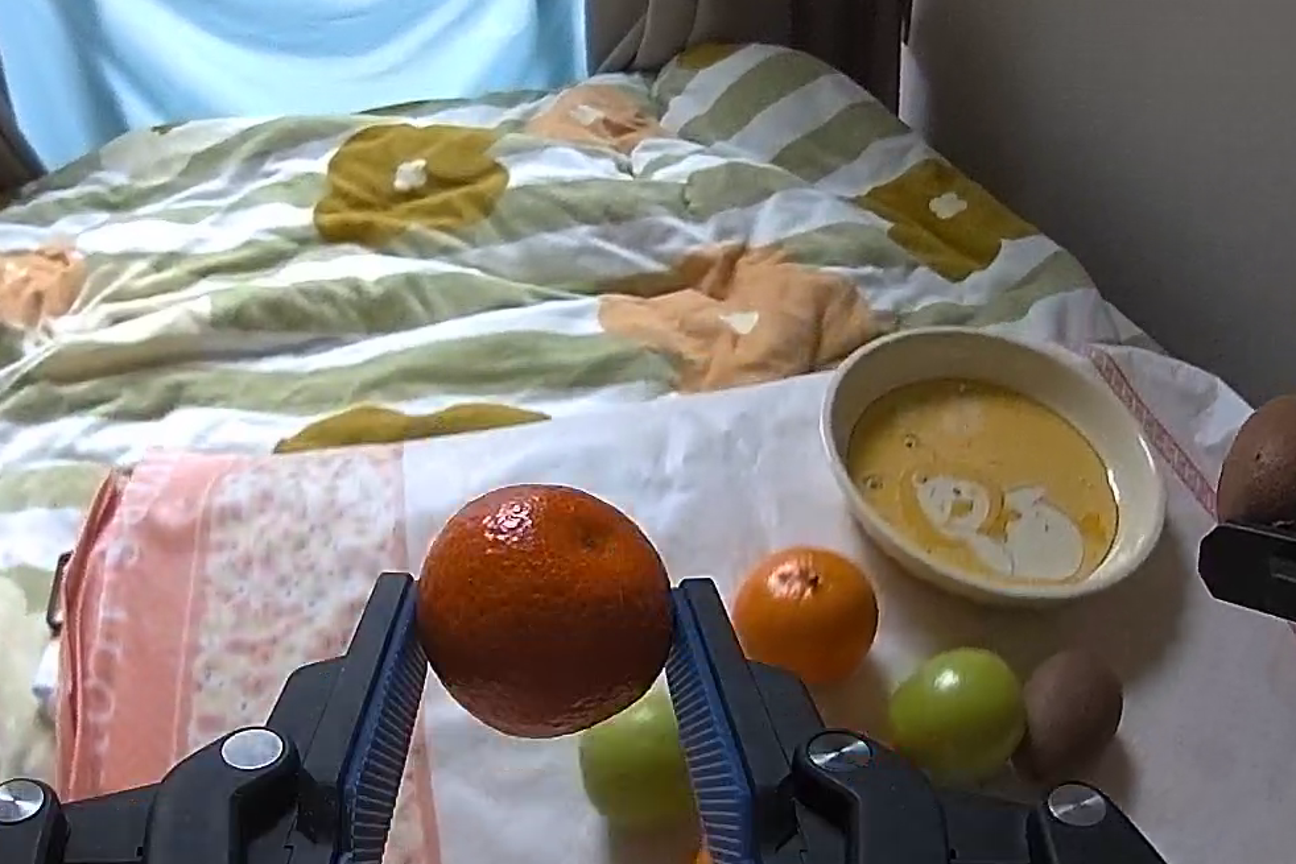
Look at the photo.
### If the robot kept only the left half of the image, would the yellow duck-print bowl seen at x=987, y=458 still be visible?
No.

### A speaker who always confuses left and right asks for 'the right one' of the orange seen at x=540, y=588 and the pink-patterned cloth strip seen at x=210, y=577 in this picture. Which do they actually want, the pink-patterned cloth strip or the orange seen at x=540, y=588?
The pink-patterned cloth strip.

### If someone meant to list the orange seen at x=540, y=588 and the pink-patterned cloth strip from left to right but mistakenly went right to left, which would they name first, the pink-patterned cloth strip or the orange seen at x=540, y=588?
The orange.

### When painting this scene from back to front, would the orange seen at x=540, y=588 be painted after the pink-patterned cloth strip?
Yes.

